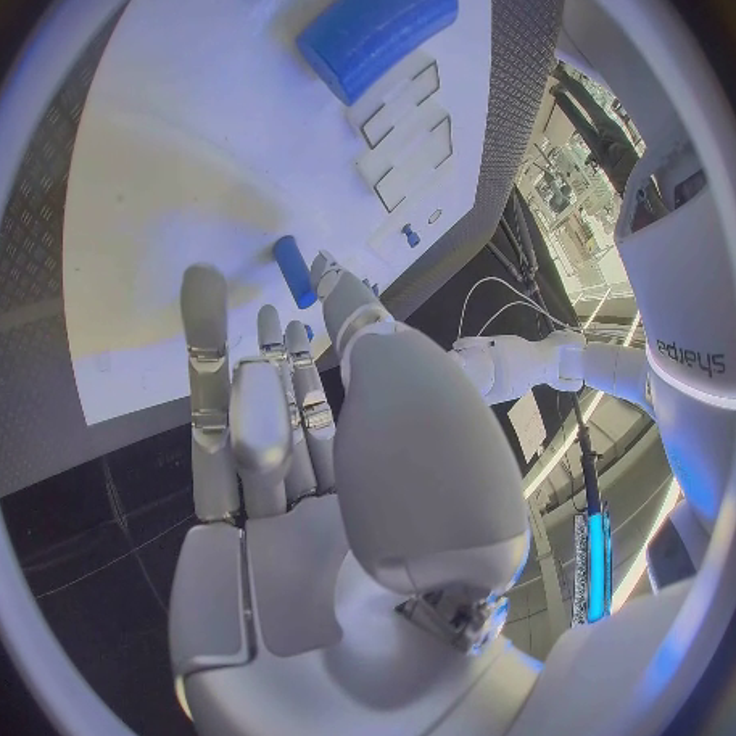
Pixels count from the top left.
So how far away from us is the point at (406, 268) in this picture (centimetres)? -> 34.7 centimetres
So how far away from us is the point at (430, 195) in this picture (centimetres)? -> 20.2 centimetres
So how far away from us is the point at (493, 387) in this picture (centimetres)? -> 35.4 centimetres
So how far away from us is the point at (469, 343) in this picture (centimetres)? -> 36.9 centimetres
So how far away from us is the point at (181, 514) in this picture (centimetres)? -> 46.1 centimetres
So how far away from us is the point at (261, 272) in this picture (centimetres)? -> 14.5 centimetres
